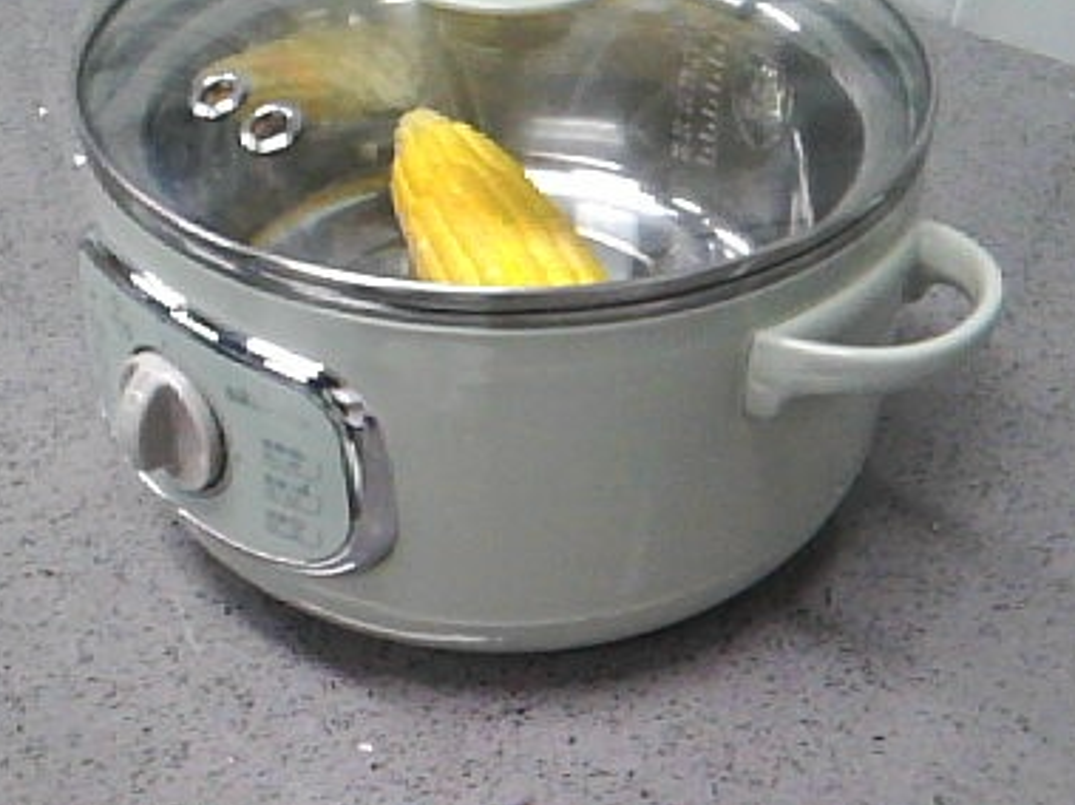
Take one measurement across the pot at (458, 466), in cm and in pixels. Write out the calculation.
Real span ≈ 24.1 cm
Edge pixels: (83, 294), (999, 294)
Span in pixels = 999 - 83 = 916 px
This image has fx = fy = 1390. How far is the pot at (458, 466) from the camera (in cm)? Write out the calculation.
Depth = focal length · real span / span in pixels = 1390 · 24.1 / 916 = 36.6 cm
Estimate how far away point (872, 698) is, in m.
0.415
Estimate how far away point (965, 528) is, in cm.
46.5
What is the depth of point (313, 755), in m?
0.401
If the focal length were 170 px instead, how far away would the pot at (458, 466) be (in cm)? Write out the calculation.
Depth = focal length · real span / span in pixels = 170 · 24.1 / 916 = 4.5 cm
